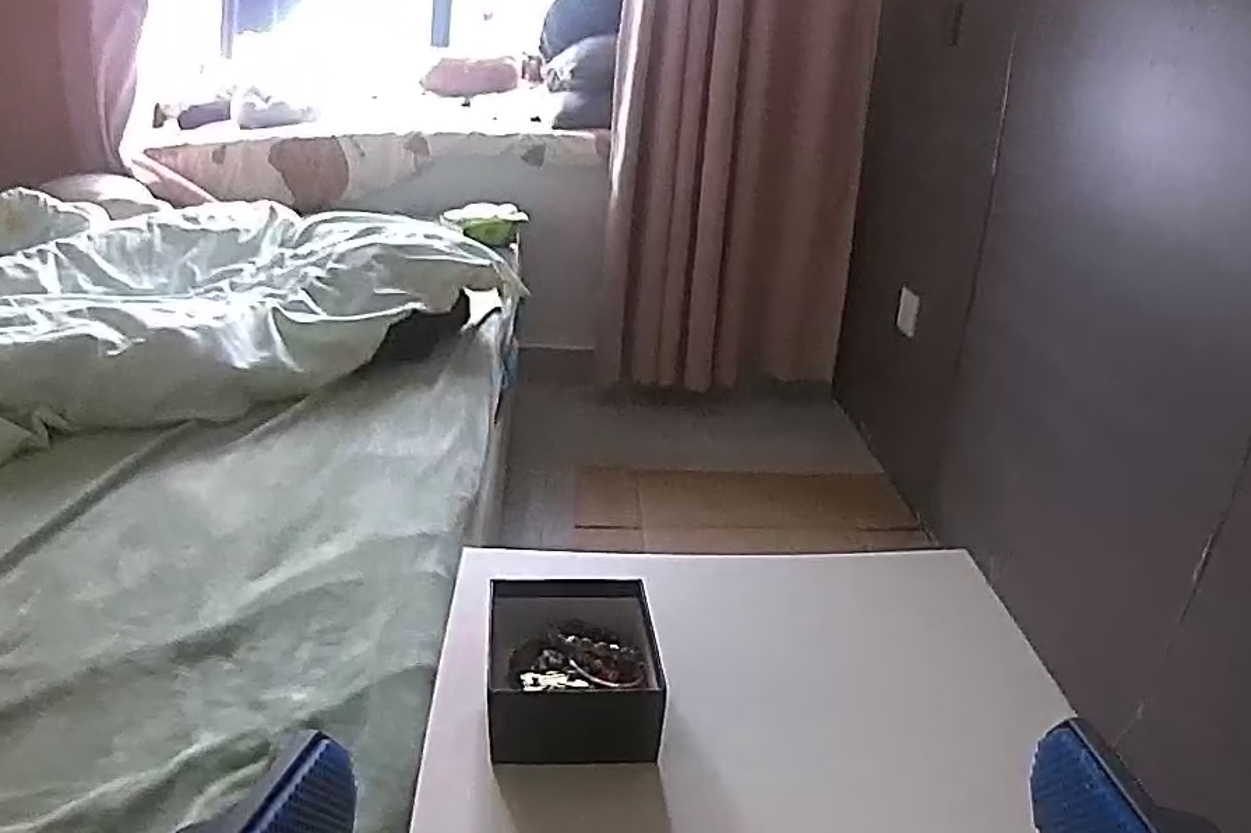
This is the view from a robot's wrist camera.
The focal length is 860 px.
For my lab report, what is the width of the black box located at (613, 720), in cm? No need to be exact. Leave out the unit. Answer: 11
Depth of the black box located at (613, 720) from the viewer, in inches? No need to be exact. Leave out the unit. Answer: 19
